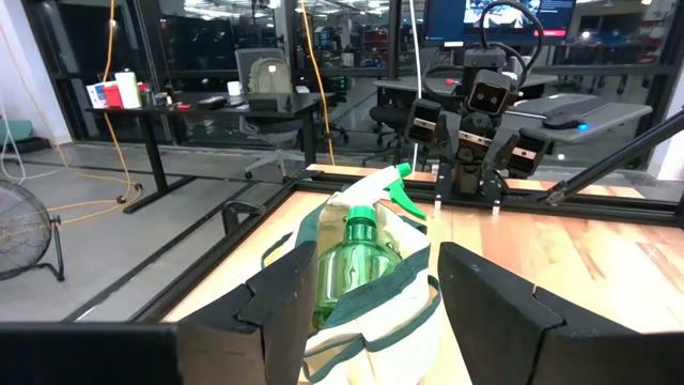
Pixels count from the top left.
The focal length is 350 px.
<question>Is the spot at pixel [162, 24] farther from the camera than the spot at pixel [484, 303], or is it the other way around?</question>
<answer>The spot at pixel [162, 24].</answer>
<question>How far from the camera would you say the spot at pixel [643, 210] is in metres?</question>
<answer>0.632 metres.</answer>
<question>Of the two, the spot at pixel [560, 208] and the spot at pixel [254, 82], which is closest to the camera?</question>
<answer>The spot at pixel [560, 208].</answer>
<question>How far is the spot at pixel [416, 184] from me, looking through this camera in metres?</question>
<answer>0.755 metres.</answer>
